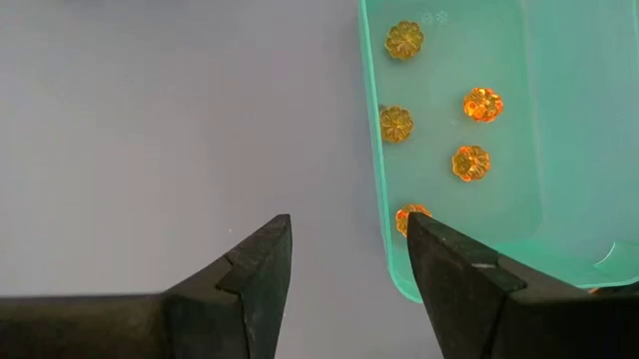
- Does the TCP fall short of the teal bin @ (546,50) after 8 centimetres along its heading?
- yes
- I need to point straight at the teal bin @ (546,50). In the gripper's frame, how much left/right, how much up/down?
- right: 13 centimetres and up: 6 centimetres
